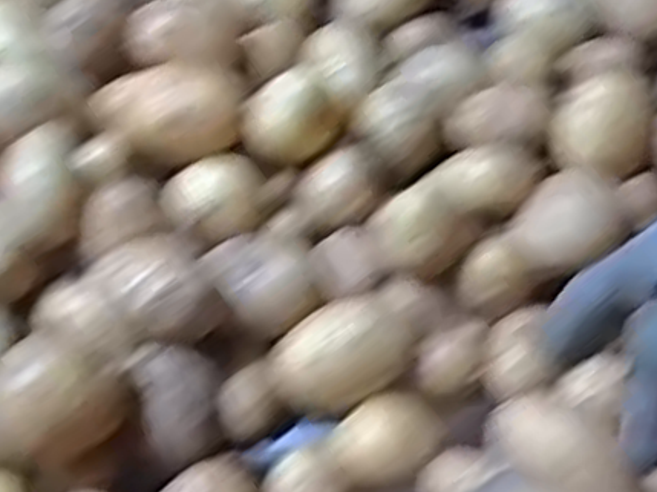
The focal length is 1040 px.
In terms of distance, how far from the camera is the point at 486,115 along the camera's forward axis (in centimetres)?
52.1

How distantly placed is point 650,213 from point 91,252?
0.863 feet

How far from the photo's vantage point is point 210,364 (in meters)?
0.44

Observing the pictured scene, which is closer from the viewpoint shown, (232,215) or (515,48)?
(232,215)

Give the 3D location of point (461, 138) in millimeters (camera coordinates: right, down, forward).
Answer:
(67, -53, 523)

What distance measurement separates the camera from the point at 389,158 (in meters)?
0.50

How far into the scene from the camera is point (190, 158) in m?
0.48

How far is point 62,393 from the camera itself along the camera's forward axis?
0.40 m

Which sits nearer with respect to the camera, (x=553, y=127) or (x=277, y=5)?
(x=553, y=127)

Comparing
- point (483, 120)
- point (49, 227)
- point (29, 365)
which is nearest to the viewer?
point (29, 365)

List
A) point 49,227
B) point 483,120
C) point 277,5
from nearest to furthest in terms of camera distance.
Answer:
point 49,227 < point 483,120 < point 277,5

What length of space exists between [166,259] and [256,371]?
0.07m

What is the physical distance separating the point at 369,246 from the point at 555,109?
0.417 ft

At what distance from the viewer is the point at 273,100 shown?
47.3 centimetres

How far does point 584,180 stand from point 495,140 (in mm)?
51

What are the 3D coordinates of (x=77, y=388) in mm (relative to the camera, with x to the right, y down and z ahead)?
(-97, 55, 399)

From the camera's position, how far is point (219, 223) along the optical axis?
1.586 ft

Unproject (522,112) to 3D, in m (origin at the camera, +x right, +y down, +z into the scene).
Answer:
(0.096, -0.066, 0.519)

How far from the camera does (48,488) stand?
16.80 inches

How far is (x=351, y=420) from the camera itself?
435mm

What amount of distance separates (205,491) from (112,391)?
54 mm

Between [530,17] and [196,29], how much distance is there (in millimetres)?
181

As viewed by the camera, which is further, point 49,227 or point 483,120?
point 483,120
